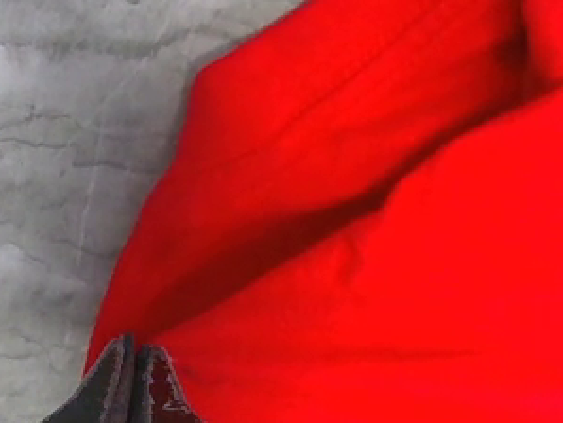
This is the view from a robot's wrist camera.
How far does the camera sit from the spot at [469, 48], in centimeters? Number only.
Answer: 17.0
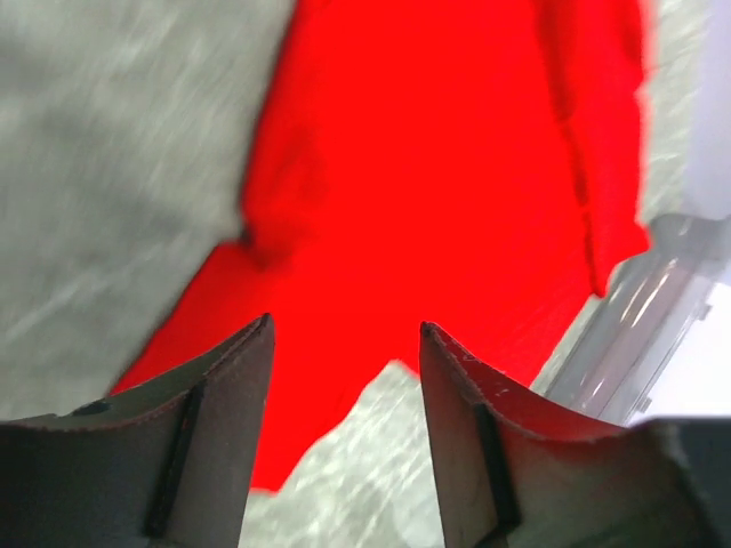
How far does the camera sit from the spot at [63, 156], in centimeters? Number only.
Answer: 15.6
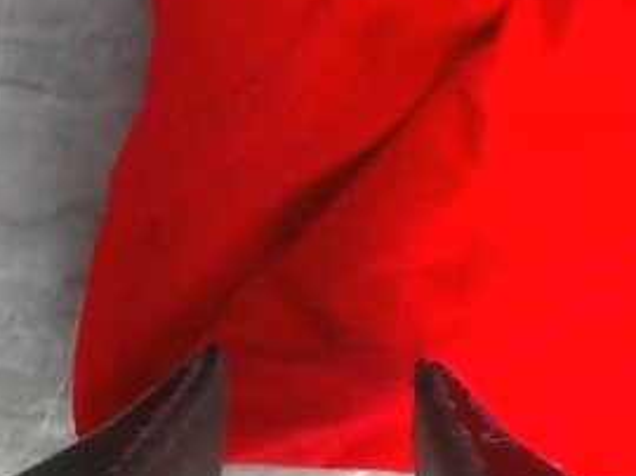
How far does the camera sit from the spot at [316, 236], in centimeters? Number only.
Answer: 15.1
